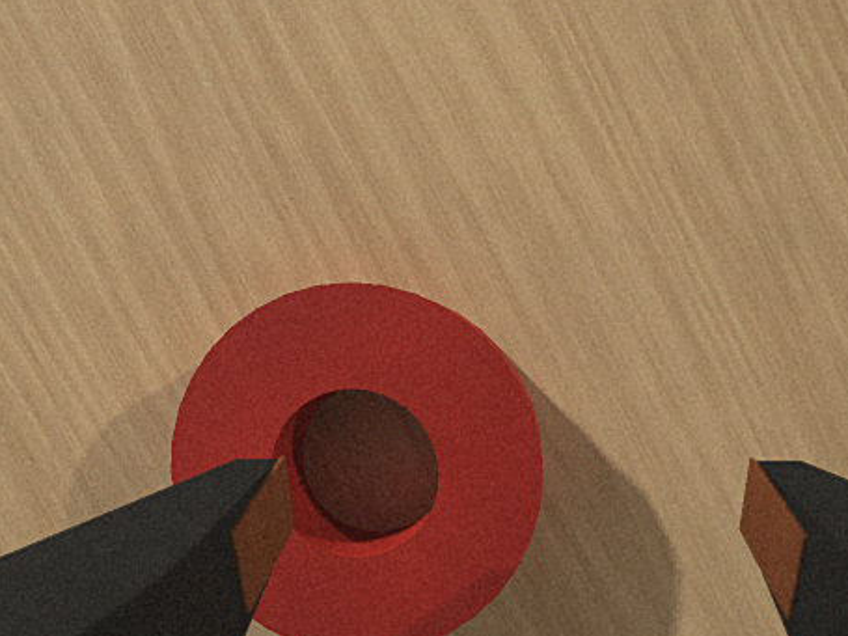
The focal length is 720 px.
What lateral offset do the fingertips have to make up to be aligned with the roll of tape located at 461,414, in cm? Round it. Answer in JSON. Use signs: + is left.
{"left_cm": 1}
the 3d offset from hand to the surface at 615,247 in hand frame
Give it in cm. Round it. Answer in JSON. Use signs: + is left and up and forward.
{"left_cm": -2, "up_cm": 3, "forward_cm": 5}
How far would the fingers have to move in a straight line to touch the surface at 15,204, in cm? Round it. Answer in JSON.
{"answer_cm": 13}
